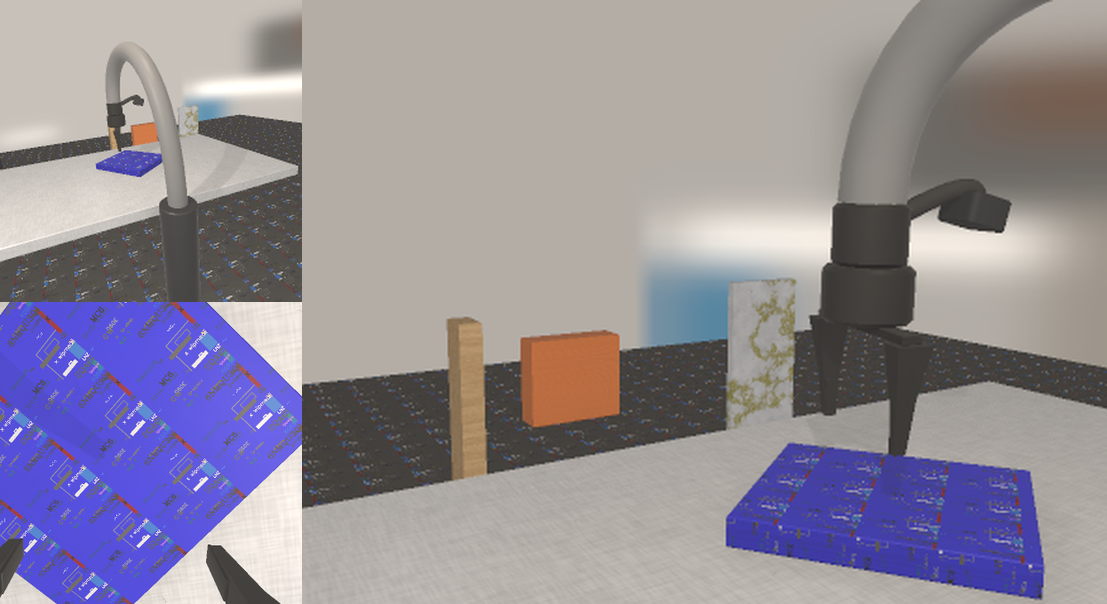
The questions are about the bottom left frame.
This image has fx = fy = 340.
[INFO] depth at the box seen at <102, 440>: 20.0 cm.
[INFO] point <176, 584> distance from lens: 25.0 cm.
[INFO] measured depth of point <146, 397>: 19.6 cm.
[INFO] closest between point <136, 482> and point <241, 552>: Point <136, 482>.
